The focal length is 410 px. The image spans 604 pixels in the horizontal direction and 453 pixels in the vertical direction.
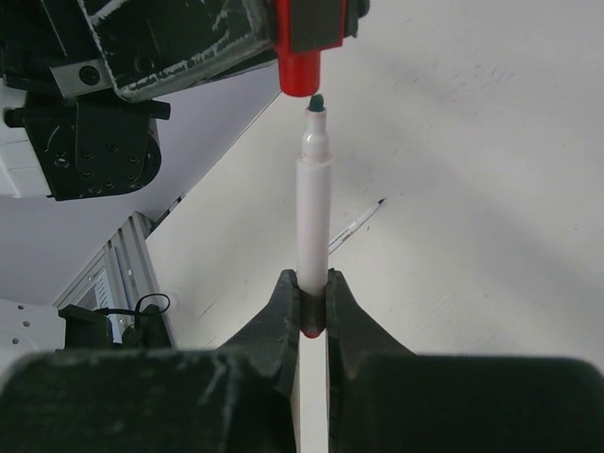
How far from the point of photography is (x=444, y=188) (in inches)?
15.30

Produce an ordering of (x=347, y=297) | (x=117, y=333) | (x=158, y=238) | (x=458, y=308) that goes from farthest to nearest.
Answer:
(x=158, y=238), (x=117, y=333), (x=458, y=308), (x=347, y=297)

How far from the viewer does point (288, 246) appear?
47.4 cm

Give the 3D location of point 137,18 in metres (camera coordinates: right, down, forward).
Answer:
(-0.046, -0.058, 0.116)

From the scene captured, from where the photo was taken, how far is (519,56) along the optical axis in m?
0.401

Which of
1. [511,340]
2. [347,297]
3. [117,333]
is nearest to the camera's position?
[347,297]

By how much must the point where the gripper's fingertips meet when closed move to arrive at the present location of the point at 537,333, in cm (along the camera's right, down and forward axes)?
(17.1, 6.1, 14.5)

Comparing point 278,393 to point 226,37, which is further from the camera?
point 226,37

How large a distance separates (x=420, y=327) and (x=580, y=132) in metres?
0.216

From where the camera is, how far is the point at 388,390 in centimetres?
3.3

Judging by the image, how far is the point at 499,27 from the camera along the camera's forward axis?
1.408 ft

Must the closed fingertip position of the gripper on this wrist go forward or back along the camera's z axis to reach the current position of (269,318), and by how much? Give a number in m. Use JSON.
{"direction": "back", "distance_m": 0.052}

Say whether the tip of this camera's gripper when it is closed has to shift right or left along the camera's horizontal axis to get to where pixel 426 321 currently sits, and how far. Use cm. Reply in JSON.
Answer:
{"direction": "right", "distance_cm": 10.2}

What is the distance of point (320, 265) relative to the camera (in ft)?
0.376

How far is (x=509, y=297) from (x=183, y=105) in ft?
1.746

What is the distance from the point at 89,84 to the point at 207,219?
1.457 feet

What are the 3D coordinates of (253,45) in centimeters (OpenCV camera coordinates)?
(-1.0, -3.7, 8.4)

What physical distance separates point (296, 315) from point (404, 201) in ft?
1.088

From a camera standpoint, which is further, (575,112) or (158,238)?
(158,238)

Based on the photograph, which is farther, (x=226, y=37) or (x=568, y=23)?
(x=568, y=23)

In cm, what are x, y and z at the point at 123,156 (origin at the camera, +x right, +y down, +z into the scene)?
(-9.9, -3.9, 23.0)

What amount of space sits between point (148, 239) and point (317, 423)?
411 mm

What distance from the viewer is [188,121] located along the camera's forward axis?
25.84 inches

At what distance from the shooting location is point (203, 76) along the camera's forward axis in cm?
10.6

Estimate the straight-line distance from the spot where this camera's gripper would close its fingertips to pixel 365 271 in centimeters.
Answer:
26.1

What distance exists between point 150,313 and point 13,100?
387 mm

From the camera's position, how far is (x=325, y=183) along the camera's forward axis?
9.9 cm
